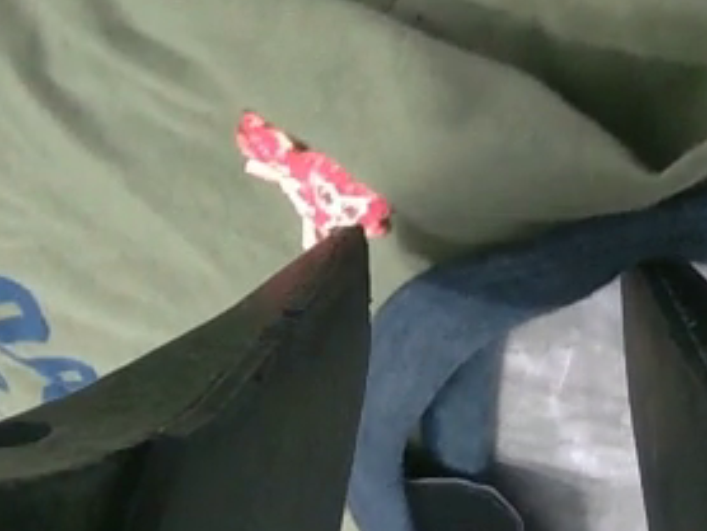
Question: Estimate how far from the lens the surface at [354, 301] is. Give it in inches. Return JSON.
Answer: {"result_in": 5.3}

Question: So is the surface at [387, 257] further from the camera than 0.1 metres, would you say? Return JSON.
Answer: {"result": true}

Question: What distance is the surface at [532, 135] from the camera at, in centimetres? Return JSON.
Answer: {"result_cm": 13.1}

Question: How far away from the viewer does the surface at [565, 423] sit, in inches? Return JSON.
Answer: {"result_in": 7.6}

